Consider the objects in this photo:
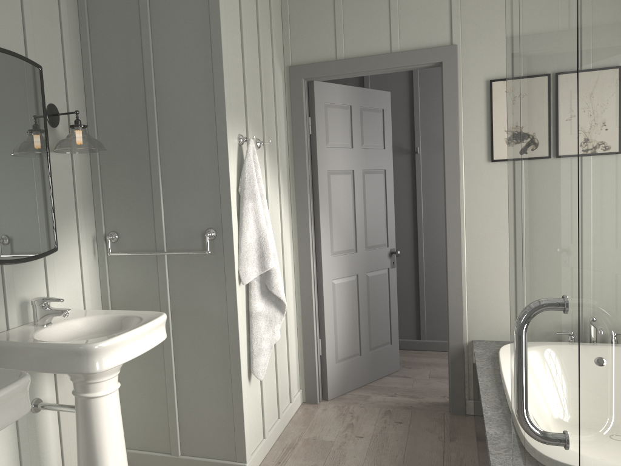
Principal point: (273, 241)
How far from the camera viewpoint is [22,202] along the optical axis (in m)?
2.27

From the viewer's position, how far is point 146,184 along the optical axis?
265 centimetres

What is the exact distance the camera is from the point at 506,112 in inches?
119

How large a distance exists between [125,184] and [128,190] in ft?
0.11

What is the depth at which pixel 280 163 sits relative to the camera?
3241 mm

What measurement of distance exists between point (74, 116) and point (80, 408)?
4.46 feet

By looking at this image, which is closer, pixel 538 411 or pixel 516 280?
pixel 538 411

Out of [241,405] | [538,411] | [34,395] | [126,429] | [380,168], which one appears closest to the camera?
[538,411]

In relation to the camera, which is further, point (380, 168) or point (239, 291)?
point (380, 168)

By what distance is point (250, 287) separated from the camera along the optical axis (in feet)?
8.77

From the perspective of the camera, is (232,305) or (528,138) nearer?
(528,138)

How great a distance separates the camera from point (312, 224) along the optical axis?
11.4 feet

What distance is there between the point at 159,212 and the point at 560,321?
207 centimetres

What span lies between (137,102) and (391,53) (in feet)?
5.06

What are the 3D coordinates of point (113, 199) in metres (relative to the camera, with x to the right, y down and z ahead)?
(-0.81, -0.21, 2.72)

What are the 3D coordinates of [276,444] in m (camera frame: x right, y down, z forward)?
(0.02, 1.14, 3.00)

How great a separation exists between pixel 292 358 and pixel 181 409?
93 cm

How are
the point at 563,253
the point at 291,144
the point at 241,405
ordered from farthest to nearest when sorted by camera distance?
the point at 291,144, the point at 241,405, the point at 563,253

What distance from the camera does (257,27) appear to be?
2941 millimetres

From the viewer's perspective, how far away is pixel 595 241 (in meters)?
0.62

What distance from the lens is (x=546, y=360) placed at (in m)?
0.97

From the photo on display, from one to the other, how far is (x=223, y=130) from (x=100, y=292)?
3.49ft

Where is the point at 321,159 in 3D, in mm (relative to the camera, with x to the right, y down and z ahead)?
(312, -527, 3467)
